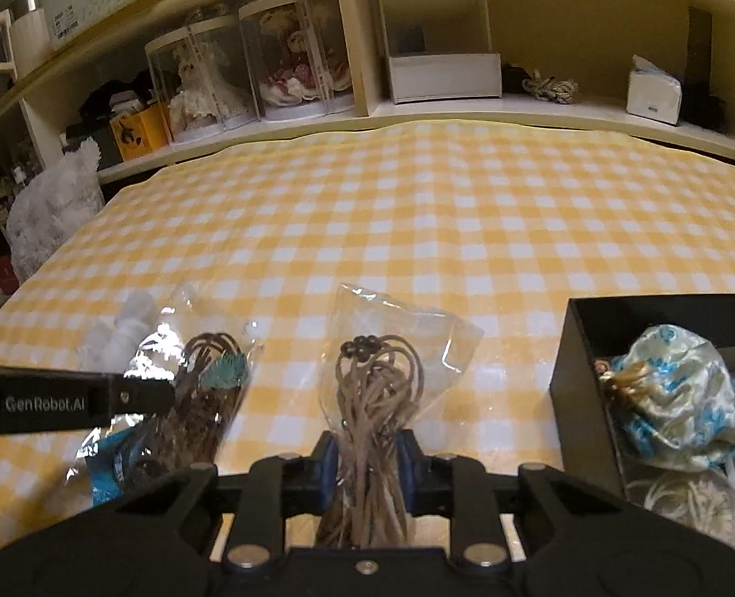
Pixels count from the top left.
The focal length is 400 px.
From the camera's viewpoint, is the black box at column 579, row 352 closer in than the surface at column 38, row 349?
yes

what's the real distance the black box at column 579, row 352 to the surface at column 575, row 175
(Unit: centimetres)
30.2 cm

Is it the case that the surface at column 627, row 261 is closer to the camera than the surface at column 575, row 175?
yes

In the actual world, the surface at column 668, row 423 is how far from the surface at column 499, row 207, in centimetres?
26.5 cm

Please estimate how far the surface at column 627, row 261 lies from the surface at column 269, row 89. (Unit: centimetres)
57.6 cm

